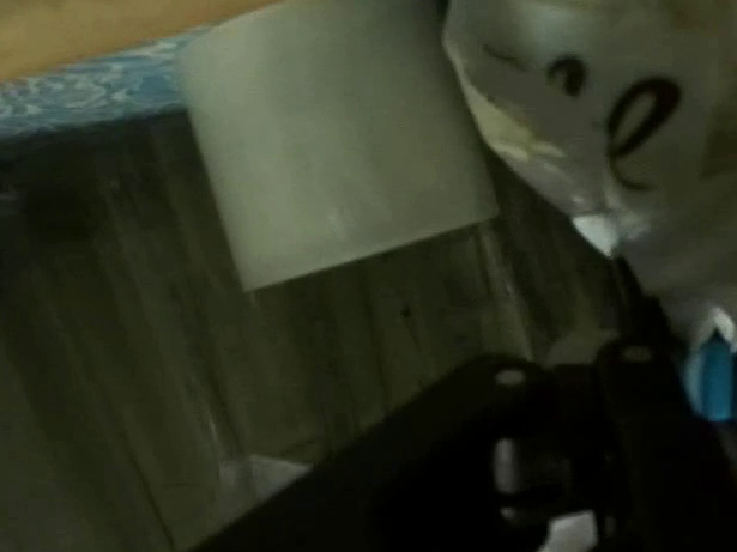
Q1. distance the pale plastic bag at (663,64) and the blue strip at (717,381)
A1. ~5.5 centimetres.

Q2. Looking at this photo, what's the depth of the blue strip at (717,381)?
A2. ~13.5 centimetres.

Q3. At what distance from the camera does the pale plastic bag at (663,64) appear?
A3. ~10.7 centimetres.

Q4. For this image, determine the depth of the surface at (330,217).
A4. ~16.7 centimetres.

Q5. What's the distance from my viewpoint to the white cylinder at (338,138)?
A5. ~16.5 centimetres.

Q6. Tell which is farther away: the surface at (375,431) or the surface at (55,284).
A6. The surface at (55,284).

